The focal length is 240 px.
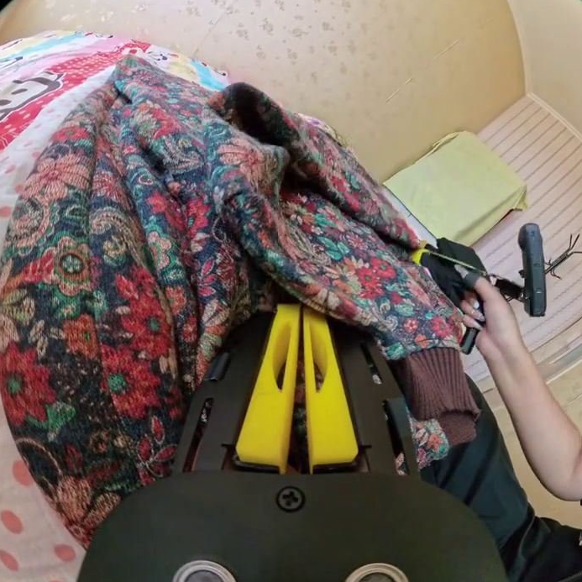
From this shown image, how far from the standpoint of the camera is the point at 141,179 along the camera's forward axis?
4.79 inches

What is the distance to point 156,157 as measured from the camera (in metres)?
0.13

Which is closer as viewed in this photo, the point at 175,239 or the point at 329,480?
the point at 329,480

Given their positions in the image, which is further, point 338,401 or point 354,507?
point 338,401

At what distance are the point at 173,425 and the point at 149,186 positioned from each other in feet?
0.42

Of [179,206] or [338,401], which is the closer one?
[338,401]

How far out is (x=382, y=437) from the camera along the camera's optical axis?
61 millimetres

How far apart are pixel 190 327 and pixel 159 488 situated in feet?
0.22

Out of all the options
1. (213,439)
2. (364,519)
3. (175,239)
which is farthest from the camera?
(175,239)

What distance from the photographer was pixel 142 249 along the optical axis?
0.10 meters

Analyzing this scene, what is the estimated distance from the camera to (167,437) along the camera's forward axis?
0.07 metres

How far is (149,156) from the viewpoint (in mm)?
132

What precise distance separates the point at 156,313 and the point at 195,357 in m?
0.02

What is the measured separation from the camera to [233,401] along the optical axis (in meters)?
0.07

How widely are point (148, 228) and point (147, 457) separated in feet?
0.34

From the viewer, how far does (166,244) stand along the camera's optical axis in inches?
4.34

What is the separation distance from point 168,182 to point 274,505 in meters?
0.16

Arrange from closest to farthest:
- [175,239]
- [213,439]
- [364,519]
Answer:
[364,519] < [213,439] < [175,239]

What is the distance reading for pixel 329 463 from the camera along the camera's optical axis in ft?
0.18

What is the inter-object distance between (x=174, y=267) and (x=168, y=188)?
5.8 cm

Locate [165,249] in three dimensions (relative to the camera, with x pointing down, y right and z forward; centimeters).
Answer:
(-2.1, -6.2, 10.9)

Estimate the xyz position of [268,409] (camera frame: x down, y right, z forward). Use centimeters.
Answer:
(3.8, -0.8, 7.1)

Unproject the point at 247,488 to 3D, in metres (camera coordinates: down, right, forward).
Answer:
(0.046, -0.011, 0.044)
